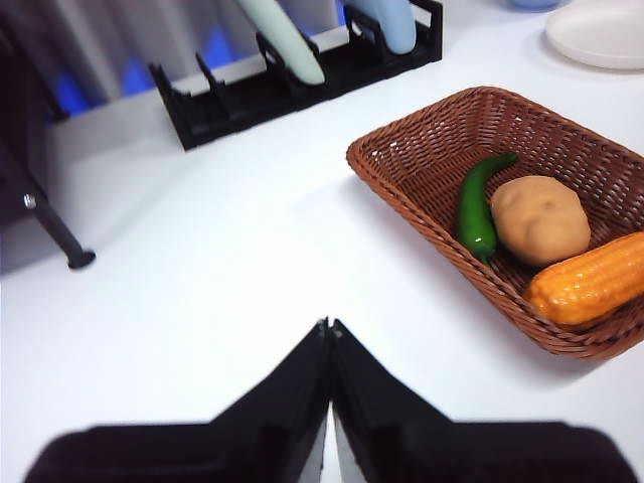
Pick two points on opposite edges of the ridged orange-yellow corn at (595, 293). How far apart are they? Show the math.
Real span ≈ 4.6 cm
Edge pixels: (579, 254), (605, 318)
Span in pixels = √((605 − 579)² + (318 − 254)²) = 69 px
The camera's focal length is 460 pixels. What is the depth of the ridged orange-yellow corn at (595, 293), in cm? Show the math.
Depth = focal length × real span ÷ span in pixels = 460 × 4.6 ÷ 69 = 30.7 cm
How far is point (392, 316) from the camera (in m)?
0.389
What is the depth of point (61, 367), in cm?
40.1
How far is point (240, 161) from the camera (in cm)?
57.7
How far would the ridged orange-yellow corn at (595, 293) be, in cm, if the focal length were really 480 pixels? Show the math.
Depth = focal length × real span ÷ span in pixels = 480 × 4.6 ÷ 69 = 32.0 cm
